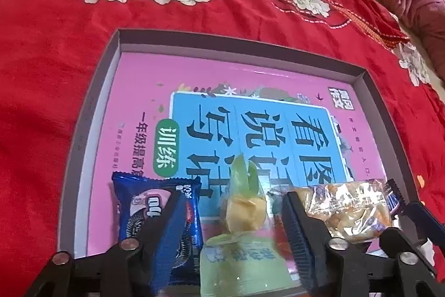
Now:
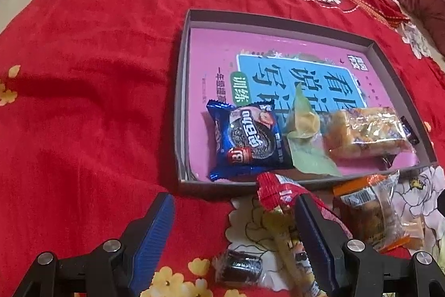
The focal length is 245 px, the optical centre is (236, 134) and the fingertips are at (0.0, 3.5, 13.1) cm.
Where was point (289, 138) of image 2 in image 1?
[208, 246]
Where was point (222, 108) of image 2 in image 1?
[129, 185]
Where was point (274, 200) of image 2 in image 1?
out of view
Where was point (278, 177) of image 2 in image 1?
out of view
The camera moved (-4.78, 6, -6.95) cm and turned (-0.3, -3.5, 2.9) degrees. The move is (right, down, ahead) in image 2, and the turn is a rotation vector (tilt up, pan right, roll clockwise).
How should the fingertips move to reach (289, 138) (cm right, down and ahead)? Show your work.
Same point in image 1: (208, 246)
Lens distortion: large, but it mostly cancels out here
Without the rotation = (208, 246) rotated by (0.3, 3.5, -2.9) degrees = (229, 245)
Shift in y = 245 - 138 = 107 px
Pixels from centre = 245 - 134 = 111 px
Depth = (focal length * move down - pixels from centre * move ahead) / shift = (245 * 6 - 111 * (-6.95)) / 107 = (1470 - (-771.45)) / 107 = 2241.45 / 107 = 20.9 cm
Right of the camera = (x - centre x) * depth / focal length = (289 - 236) * 20.9 / 245 = 4.5 cm
Down from the camera = (y - centre y) * depth / focal length = (138 - 134) * 20.9 / 245 = 0.3 cm
From the fingertips = (right, down, depth) - fingertips = (4.5, 0.3, 20.9) - (0.0, 3.5, 13.1) = (4.5, -3.2, 7.8) cm
If I closed now, would that point be between the fingertips? no
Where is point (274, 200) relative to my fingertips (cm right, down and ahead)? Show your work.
Same point in image 1: out of view, so can't triangulate
Estimated depth ≈ 14.8 cm
Right of the camera ≈ 2.4 cm
Down from the camera ≈ 4.2 cm
From the fingertips = (right, down, depth) - fingertips = (2.4, 4.2, 14.8) - (0.0, 3.5, 13.1) = (2.4, 0.7, 1.7) cm
If I closed now, would that point be between the fingertips? maybe
